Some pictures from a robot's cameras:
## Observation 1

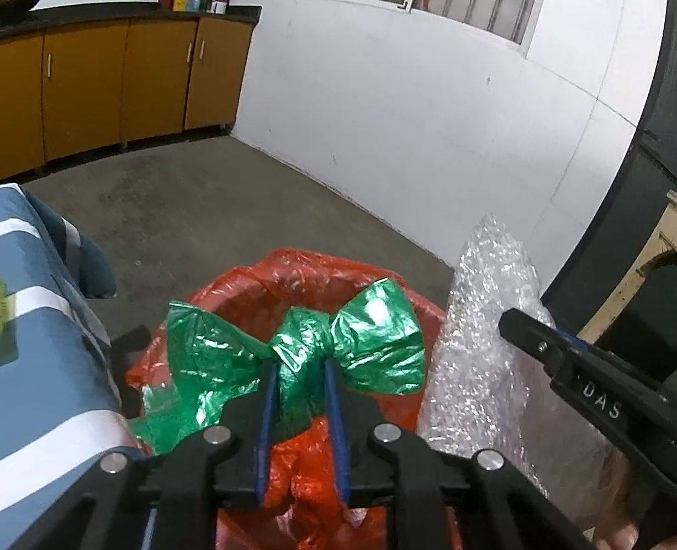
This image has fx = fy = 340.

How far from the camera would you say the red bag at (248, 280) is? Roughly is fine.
1 ft.
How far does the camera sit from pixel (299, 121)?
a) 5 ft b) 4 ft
a
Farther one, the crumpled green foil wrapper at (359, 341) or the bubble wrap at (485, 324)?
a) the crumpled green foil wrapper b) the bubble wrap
b
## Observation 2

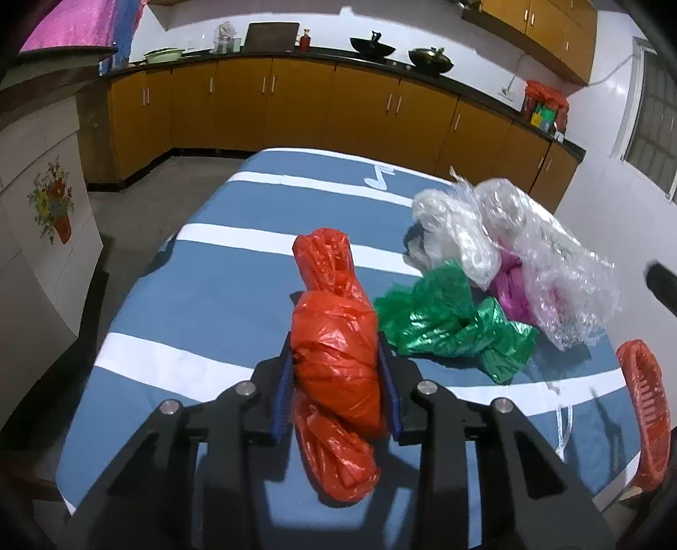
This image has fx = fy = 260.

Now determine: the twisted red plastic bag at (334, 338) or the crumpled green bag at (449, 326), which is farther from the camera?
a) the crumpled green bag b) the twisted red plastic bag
a
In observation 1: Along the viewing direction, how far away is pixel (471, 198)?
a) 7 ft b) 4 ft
b
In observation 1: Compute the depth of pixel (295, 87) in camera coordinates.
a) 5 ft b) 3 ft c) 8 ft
a
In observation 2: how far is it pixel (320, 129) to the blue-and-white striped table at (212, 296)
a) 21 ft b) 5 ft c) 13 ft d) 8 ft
b
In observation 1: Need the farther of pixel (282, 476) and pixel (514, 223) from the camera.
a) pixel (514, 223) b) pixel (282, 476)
a
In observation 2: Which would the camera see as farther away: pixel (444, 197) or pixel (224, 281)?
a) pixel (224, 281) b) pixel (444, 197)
b
